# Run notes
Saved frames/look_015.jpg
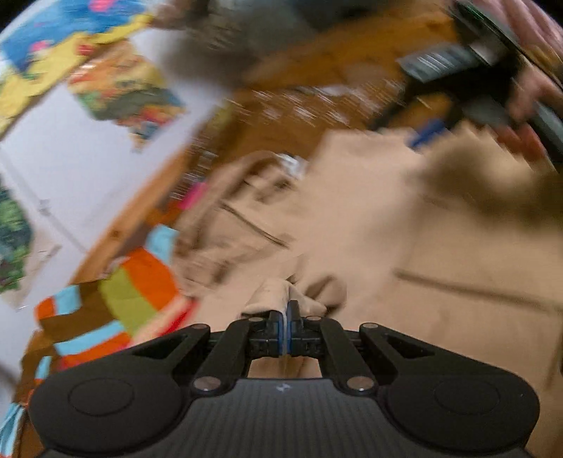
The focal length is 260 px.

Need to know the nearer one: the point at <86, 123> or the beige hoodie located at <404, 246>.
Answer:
the beige hoodie located at <404, 246>
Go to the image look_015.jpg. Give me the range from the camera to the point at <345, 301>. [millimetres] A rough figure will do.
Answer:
284 mm
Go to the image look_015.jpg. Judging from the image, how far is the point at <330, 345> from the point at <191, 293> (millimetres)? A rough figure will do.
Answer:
385 mm
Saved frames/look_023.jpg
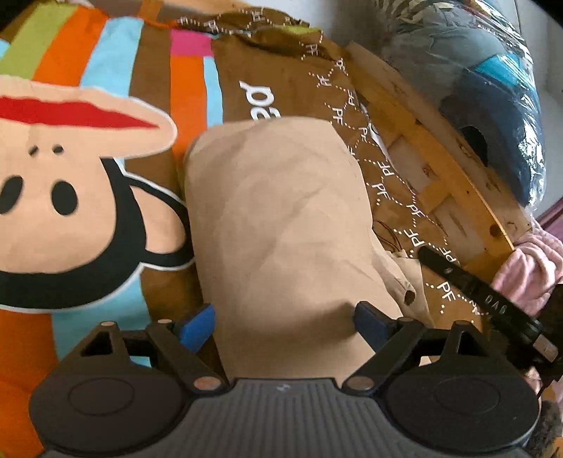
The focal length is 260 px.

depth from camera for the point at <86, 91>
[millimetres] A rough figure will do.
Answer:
238 mm
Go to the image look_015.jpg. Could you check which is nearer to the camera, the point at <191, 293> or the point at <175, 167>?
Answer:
the point at <191, 293>
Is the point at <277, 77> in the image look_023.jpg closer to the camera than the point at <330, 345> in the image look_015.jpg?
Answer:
no
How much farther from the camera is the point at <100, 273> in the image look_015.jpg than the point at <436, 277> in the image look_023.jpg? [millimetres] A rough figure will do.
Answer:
220 mm
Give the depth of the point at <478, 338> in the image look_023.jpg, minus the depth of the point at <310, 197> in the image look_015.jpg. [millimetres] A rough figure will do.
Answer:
-385 mm
